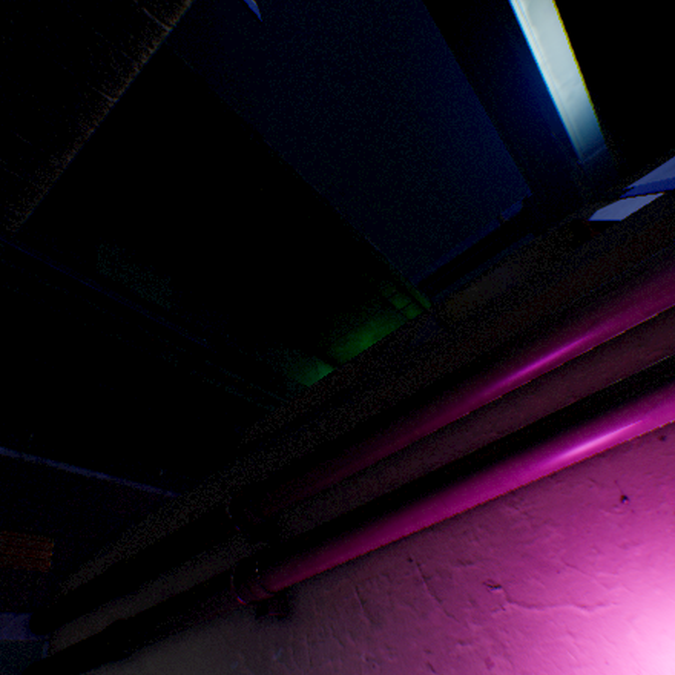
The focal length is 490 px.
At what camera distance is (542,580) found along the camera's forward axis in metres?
2.00

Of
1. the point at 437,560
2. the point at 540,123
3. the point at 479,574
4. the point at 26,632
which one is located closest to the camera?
the point at 479,574

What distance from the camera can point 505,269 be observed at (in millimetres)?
5451

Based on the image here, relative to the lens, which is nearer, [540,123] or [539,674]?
[539,674]

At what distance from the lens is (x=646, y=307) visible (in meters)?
1.95

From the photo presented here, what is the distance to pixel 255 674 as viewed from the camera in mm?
2620

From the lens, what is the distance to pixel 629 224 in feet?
9.20

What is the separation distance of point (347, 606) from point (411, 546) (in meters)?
0.48

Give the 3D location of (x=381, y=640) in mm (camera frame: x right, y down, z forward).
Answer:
(208, 1472, 2284)

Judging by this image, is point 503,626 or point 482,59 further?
point 482,59

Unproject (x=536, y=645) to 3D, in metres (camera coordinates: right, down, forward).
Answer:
(0.79, 1.23, 1.91)

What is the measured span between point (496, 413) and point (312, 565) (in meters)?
1.18

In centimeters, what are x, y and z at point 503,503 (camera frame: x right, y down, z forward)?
(75, 77, 223)

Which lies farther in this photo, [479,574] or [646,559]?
[479,574]

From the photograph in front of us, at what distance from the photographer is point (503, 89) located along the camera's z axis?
2732 cm

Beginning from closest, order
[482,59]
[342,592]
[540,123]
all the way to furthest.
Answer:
[342,592] → [482,59] → [540,123]

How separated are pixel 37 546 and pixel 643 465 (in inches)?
195

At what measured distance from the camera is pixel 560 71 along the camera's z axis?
1533 centimetres

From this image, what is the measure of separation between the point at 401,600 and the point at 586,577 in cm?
85

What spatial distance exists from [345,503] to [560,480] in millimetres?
1158

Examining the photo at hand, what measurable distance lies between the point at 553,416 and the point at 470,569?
826 millimetres

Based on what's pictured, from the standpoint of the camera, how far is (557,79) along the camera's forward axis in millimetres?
15477

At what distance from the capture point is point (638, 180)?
15.1 ft
